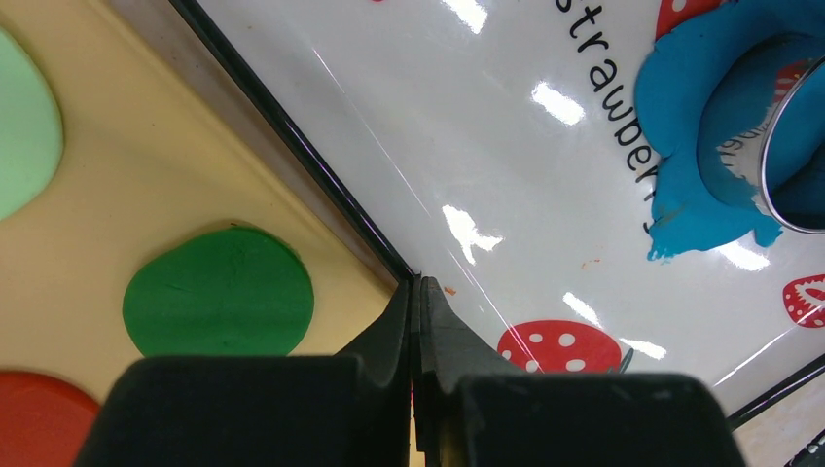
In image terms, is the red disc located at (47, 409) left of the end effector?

yes

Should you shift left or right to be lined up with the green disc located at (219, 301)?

Confirmed: left.

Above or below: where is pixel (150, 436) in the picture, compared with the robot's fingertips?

Pixel (150, 436) appears below the robot's fingertips in the picture.

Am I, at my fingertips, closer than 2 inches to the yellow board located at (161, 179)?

no

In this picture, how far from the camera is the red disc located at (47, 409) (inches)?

It's about 6.2 inches away.

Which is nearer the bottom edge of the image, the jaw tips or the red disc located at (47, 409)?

The red disc located at (47, 409) is nearer the bottom of the image than the jaw tips.

